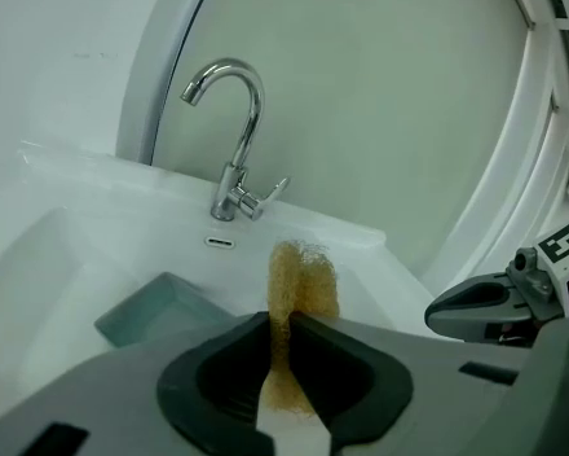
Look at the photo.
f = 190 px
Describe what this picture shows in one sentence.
A gripper with dark fingers holds a coarse yellowish piece of material in front of a white sink with a chrome faucet and a greenish square item in the basin, while part of another gripper shows at the right.

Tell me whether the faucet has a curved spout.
Yes, the faucet's spout is curved.

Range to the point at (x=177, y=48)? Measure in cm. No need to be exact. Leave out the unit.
33

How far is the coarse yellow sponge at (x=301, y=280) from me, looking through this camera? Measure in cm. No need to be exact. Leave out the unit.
11

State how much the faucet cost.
Can't tell from the photo.

